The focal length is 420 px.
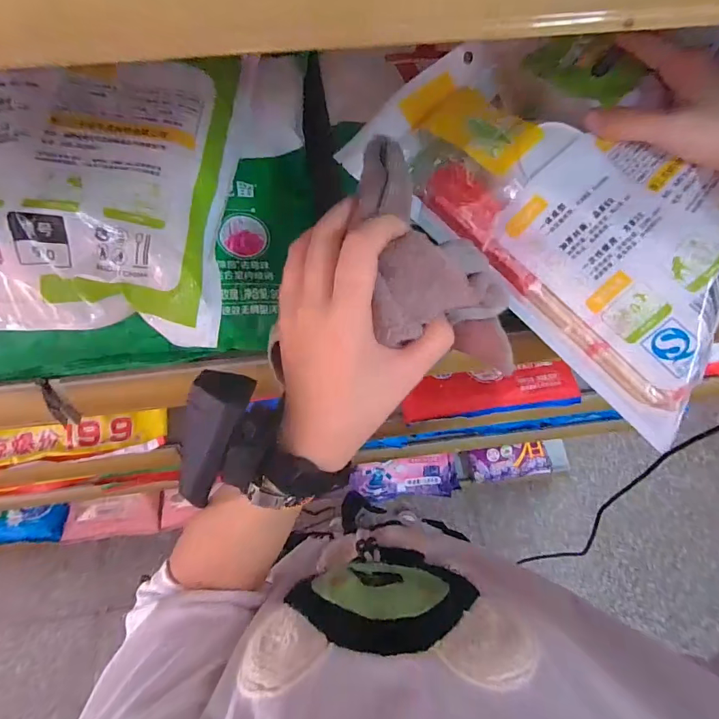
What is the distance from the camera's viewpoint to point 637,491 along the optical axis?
4.759 ft

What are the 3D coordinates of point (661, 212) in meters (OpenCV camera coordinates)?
(0.185, -0.090, 0.253)

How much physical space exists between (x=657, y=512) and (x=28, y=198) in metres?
1.78

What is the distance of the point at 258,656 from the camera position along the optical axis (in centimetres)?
24.5

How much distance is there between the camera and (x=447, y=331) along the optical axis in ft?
0.75

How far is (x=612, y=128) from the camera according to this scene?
0.905ft

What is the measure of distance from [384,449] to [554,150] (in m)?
0.66

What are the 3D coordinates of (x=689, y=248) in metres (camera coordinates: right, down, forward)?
(0.195, -0.065, 0.244)

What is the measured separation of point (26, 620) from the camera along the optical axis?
4.132 feet

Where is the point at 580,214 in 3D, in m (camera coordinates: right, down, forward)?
(0.136, -0.089, 0.255)

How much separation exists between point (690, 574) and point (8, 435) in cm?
179.4

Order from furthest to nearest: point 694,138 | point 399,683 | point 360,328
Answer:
1. point 694,138
2. point 399,683
3. point 360,328

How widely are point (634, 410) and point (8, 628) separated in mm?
1693

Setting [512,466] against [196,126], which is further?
[512,466]

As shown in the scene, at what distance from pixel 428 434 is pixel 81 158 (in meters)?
0.73

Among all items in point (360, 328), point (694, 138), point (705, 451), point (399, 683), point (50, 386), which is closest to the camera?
point (360, 328)

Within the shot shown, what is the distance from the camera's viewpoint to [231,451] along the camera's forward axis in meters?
0.23

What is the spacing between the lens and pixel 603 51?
292 millimetres

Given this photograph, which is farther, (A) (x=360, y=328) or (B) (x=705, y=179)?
(B) (x=705, y=179)

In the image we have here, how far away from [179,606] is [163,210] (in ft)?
0.82

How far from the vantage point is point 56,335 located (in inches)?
11.68

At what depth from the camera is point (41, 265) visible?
0.825 ft
